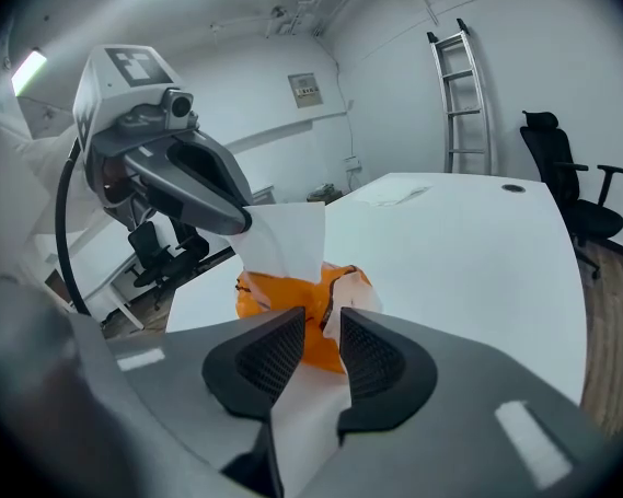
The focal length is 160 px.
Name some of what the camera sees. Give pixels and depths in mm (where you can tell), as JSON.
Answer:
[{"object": "white tissue", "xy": [289, 234], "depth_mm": 119}, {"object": "pack", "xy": [291, 291]}]

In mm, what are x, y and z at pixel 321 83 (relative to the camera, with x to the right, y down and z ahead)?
(100, -2403, 1721)

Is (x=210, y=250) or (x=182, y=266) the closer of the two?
(x=182, y=266)

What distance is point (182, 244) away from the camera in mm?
1795

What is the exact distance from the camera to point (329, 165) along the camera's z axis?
2353mm

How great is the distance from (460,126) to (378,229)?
1.78 meters

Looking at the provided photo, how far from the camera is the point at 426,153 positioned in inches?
56.18

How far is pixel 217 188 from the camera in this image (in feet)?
0.36

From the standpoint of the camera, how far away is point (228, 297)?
0.29 meters

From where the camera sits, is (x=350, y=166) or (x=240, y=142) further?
(x=350, y=166)

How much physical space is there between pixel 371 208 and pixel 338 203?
0.13 metres

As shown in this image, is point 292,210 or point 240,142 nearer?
point 292,210

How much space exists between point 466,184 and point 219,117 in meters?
2.45

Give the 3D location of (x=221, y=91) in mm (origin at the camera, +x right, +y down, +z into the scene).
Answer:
(-1172, -1901, 1381)

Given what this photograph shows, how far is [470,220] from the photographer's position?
0.22 meters

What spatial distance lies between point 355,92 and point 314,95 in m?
0.59

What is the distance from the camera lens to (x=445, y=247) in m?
0.20

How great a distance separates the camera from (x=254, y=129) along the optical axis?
1757 mm
